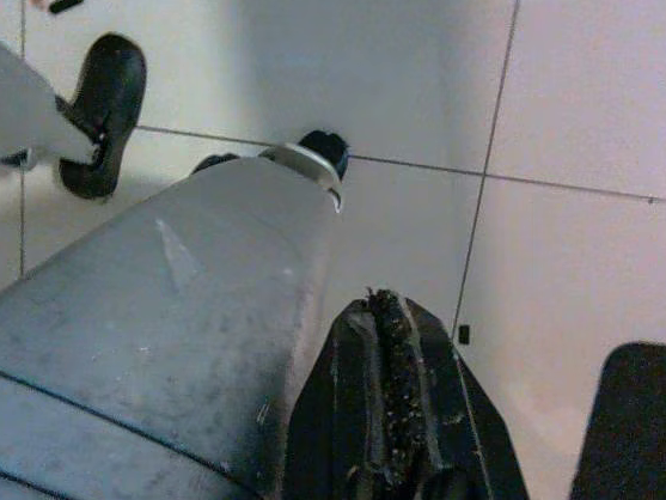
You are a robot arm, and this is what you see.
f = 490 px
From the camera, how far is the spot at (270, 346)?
Depth: 106 millimetres.

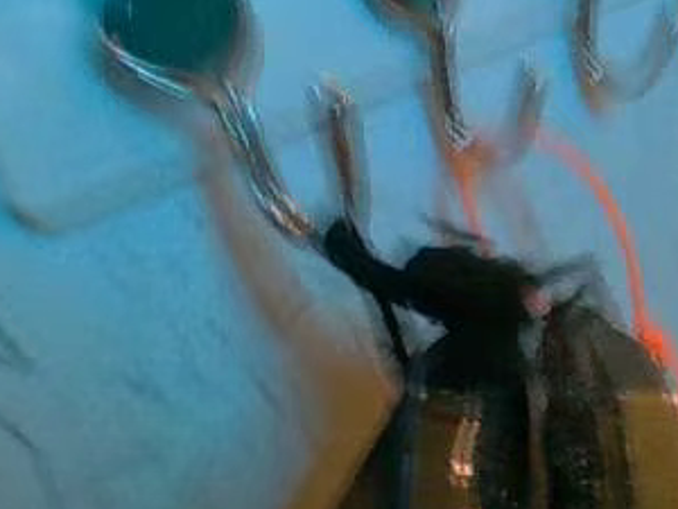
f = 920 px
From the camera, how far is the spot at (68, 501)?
Depth: 118 millimetres.

